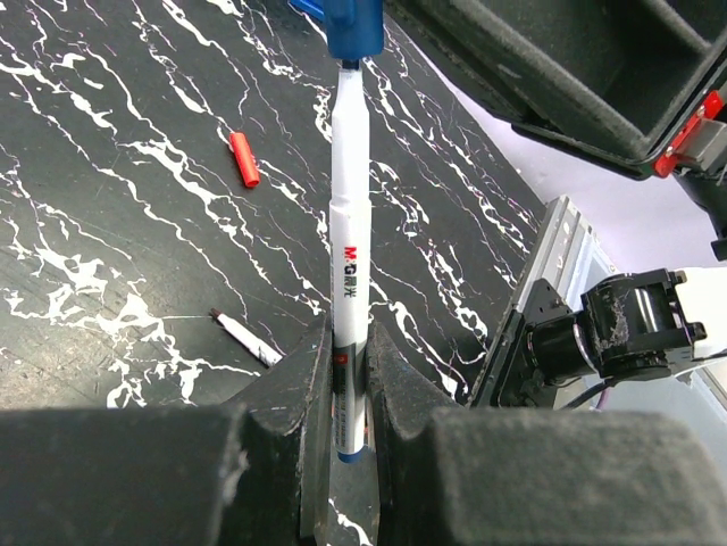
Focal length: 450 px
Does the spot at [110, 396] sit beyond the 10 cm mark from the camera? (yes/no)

Yes.

